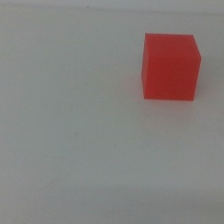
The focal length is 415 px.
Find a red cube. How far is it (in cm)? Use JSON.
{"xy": [171, 67], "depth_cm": 40.4}
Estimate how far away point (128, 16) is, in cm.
62.0
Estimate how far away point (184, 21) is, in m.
0.606
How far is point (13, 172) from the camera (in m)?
0.334
